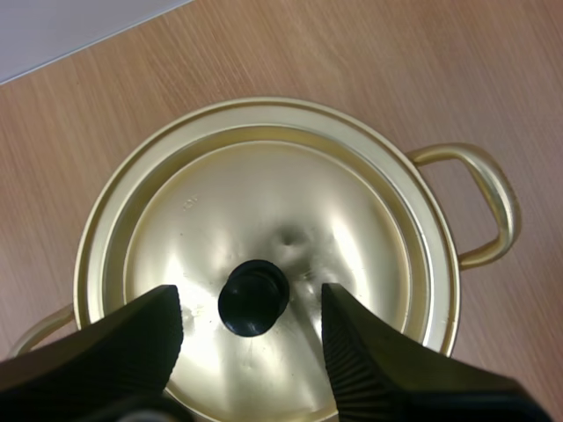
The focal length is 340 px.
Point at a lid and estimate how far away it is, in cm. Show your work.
Pixel: (282, 182)
Opposite edges: (78, 259), (455, 259)
Apparent span = 455 − 78 = 377 px
True span ≈ 16.9 cm
Depth = focal length × true span / apparent span = 340 × 16.9 / 377 = 15.2 cm
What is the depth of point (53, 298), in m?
0.226
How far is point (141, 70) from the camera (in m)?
0.228
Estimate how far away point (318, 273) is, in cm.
15.0
